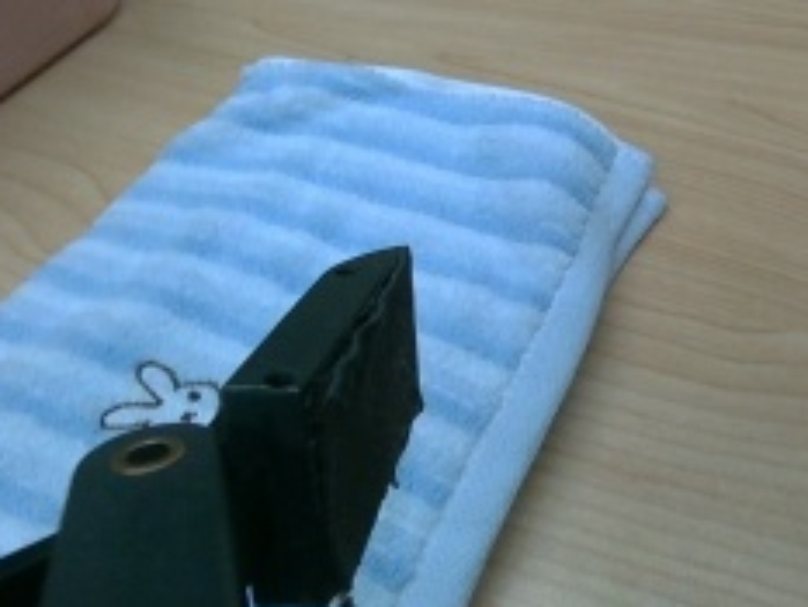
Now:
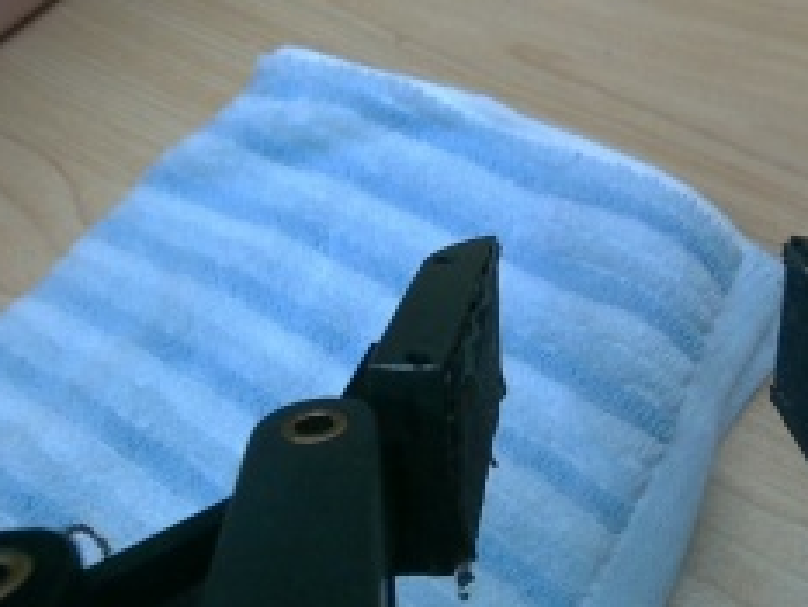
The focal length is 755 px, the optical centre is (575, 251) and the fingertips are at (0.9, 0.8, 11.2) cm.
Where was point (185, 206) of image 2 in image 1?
[198, 169]
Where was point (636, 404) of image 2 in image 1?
[551, 232]
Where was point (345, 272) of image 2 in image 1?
[329, 191]
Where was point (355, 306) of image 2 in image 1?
[340, 208]
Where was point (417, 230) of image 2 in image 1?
[381, 159]
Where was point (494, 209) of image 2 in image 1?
[436, 140]
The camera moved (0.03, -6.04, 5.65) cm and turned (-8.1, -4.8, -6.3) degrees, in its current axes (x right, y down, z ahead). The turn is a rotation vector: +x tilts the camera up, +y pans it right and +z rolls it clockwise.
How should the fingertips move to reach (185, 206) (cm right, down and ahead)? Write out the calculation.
Same point in image 1: (198, 169)
Lens distortion: small
Corrected for the turn = (198, 169) rotated by (8.1, 4.8, 6.3) degrees = (281, 26)
Shift in y = 26 - 206 = -180 px
Pixels from centre = 26 - 251 = -225 px
Depth = (focal length · move down - pixels from centre · move ahead) / shift = (755 · (-6.04) - (-225) · 5.65) / (-180) = (-4560.2 - (-1271.25)) / (-180) = -3288.95 / (-180) = 18.3 cm
Right of the camera = (x - centre x) · depth / focal length = (185 - 575) · 18.3 / 755 = -9.5 cm
Down from the camera = (y - centre y) · depth / focal length = (206 - 251) · 18.3 / 755 = -1.1 cm
From the fingertips = (right, down, depth) - fingertips = (-9.5, -1.1, 18.3) - (0.9, 0.8, 11.2) = (-10.4, -1.9, 7.1) cm
Is that point where the fingertips would close? no
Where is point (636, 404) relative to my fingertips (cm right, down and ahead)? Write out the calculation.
Same point in image 1: (551, 232)
Lens distortion: small
Corrected for the turn = (551, 232) rotated by (8.1, 4.8, 6.3) degrees = (623, 125)
Shift in y = 125 - 404 = -279 px
Pixels from centre = 125 - 251 = -126 px
Depth = (focal length · move down - pixels from centre · move ahead) / shift = (755 · (-6.04) - (-126) · 5.65) / (-279) = (-4560.2 - (-711.9)) / (-279) = -3848.3 / (-279) = 13.8 cm
Right of the camera = (x - centre x) · depth / focal length = (636 - 575) · 13.8 / 755 = 1.1 cm
Down from the camera = (y - centre y) · depth / focal length = (404 - 251) · 13.8 / 755 = 2.8 cm
From the fingertips = (right, down, depth) - fingertips = (1.1, 2.8, 13.8) - (0.9, 0.8, 11.2) = (0.2, 2.0, 2.6) cm
Is that point where the fingertips would close? no
